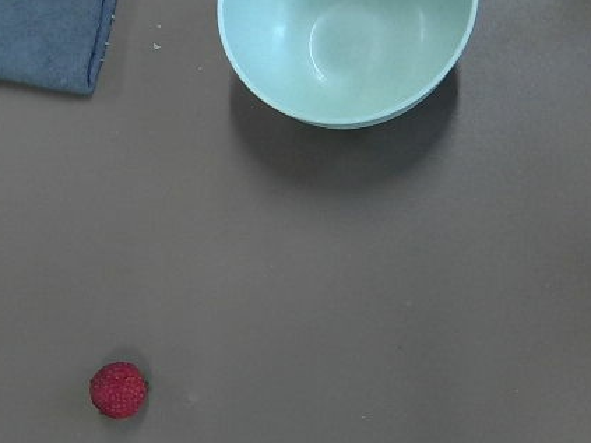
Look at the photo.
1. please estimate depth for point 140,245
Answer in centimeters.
roughly 39.8 cm
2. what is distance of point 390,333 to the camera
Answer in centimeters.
roughly 35.9 cm
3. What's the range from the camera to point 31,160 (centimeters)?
roughly 42.2 cm
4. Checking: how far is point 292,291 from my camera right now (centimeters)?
roughly 37.4 cm
